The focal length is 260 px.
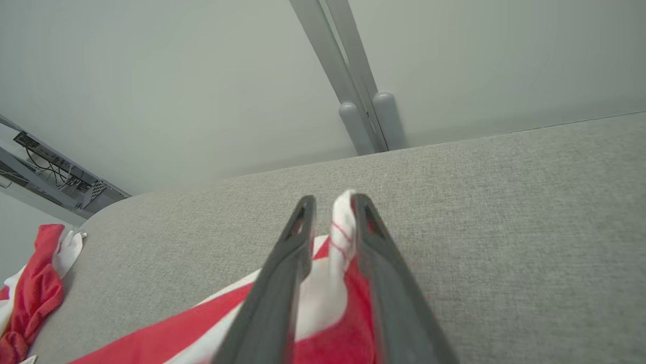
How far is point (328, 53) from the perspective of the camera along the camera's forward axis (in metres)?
0.425

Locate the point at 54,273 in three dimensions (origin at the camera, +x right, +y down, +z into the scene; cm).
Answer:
(-32.3, 10.9, 30.0)

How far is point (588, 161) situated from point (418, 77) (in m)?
0.316

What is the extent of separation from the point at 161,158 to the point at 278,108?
0.439 metres

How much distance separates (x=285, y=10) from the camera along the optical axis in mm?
384

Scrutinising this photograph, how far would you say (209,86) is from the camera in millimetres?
518

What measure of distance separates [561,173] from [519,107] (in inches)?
13.91

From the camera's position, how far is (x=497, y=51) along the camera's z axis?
1.218 ft

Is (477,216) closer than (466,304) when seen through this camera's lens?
No

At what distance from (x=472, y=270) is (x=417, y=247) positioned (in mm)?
32

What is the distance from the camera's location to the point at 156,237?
288mm

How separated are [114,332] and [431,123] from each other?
20.99 inches

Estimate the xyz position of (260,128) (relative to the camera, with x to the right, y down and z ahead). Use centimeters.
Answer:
(-14.0, -11.9, 58.7)

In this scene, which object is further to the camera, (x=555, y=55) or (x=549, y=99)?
(x=549, y=99)

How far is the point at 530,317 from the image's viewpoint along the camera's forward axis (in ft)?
0.384

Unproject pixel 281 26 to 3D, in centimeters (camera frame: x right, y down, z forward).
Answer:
(-6.4, -24.3, 40.3)

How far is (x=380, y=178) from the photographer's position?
21.5 centimetres

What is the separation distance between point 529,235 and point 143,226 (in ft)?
1.245

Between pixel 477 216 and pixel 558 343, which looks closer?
pixel 558 343

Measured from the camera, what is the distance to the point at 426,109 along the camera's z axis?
474mm

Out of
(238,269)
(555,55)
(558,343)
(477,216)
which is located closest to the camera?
(558,343)

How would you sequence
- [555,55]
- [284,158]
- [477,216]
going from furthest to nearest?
[284,158]
[555,55]
[477,216]

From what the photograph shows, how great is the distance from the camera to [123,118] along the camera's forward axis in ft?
2.090
